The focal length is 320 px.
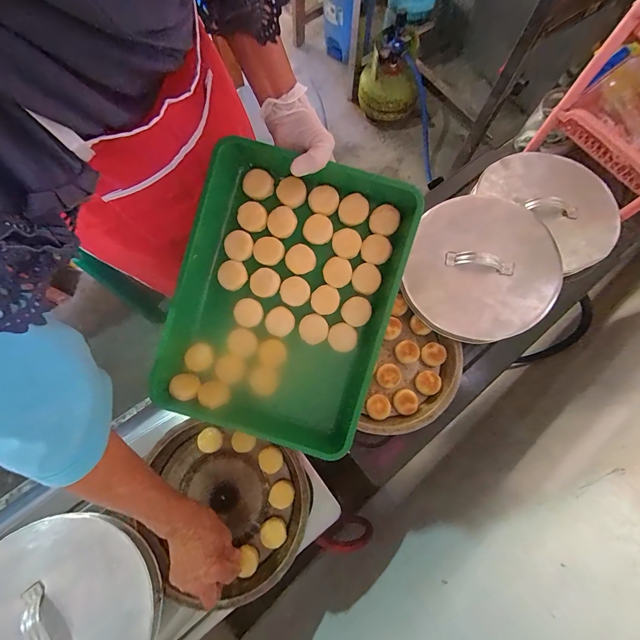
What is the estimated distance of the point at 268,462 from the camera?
50.5 cm

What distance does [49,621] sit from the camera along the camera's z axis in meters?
0.398

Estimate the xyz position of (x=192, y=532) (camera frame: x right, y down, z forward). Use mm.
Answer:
(-161, 269, 398)

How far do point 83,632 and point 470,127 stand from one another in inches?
65.49

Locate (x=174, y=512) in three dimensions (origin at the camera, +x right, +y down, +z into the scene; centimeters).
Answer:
(-18.0, 23.8, 39.1)

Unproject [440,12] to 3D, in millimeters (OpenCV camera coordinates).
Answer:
(539, -1378, 1413)

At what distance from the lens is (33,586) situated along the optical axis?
0.410 m

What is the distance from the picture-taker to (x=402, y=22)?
3.608 feet

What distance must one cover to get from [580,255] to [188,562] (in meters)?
0.759

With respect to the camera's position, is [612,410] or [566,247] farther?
[566,247]

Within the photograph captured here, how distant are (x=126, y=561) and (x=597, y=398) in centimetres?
80.0

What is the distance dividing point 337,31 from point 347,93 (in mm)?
225

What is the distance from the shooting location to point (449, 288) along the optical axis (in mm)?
533

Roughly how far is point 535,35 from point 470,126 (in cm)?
41.0

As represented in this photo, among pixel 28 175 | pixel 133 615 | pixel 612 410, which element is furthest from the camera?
pixel 612 410

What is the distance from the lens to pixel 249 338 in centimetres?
45.1

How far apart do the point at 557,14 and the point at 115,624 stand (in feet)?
4.745

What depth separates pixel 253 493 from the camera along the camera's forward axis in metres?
0.507

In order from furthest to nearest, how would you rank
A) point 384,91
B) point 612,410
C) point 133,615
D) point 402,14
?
point 384,91 → point 402,14 → point 612,410 → point 133,615

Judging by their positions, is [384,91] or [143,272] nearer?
[143,272]

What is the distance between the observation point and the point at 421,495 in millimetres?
719

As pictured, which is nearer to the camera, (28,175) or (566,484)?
(28,175)

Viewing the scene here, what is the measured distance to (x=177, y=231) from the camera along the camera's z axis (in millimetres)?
503
